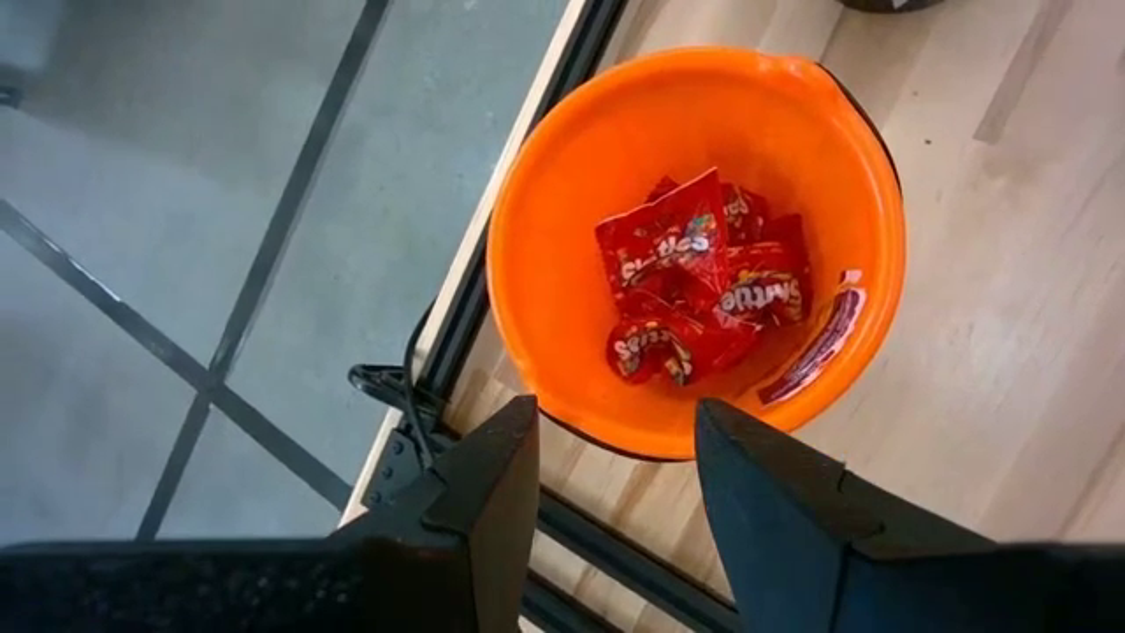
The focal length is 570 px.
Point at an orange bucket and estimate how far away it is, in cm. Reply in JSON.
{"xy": [747, 113], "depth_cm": 25.0}
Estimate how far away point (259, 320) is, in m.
1.591
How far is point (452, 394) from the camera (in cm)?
41.2
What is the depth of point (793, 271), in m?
0.297
